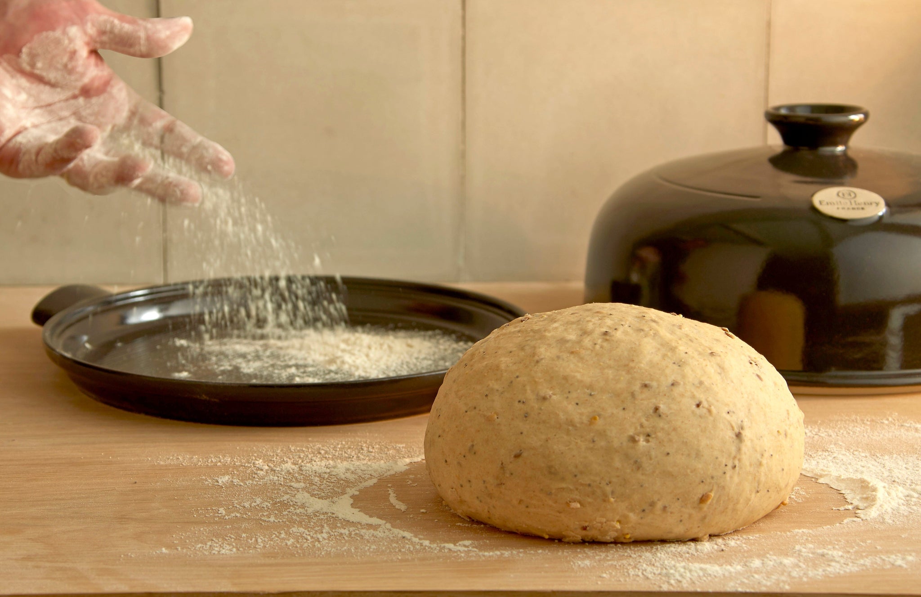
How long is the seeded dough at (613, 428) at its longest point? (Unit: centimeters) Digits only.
21.0
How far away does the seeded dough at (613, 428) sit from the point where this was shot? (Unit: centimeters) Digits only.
74.4
